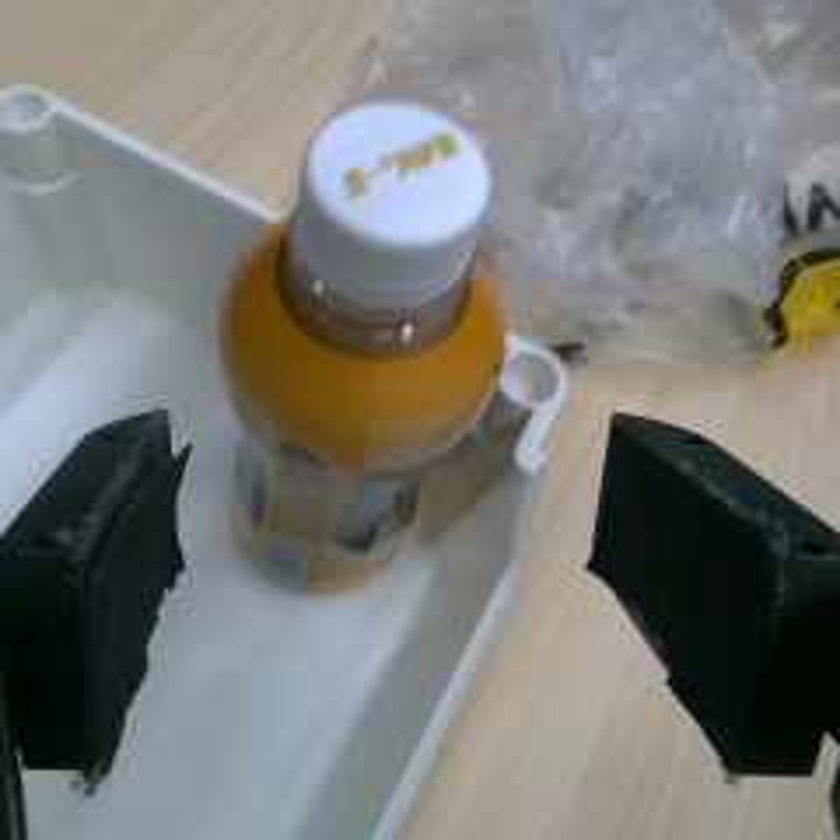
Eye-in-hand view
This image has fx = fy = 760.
Estimate the white cap at (x=397, y=180)'s real width, not how big it looks in the image. A rough figure will do. Answer in a sentence.
In reality, the white cap at (x=397, y=180) is 0.03 meters wide.

What distance is the bottle at (x=362, y=320) from the camera at? A rough figure will do. Answer in a sentence.
The distance between the camera and the bottle at (x=362, y=320) comes out to 0.13 meters.

